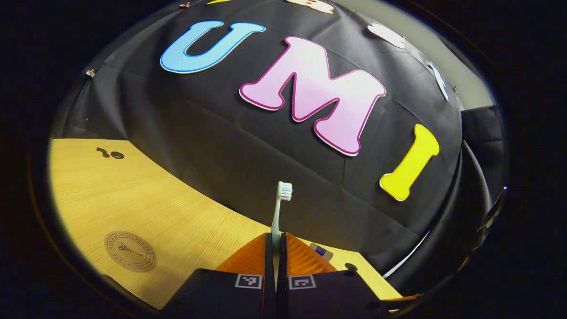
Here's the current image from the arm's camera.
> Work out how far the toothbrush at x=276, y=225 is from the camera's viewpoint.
About 13.7 centimeters
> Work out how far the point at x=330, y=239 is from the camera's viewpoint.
About 43.7 centimeters
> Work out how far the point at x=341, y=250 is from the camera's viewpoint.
About 44.0 centimeters
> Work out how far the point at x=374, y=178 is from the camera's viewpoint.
About 40.1 centimeters
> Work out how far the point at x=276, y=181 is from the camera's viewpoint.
About 40.1 centimeters
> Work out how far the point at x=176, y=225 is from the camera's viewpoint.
About 23.0 centimeters
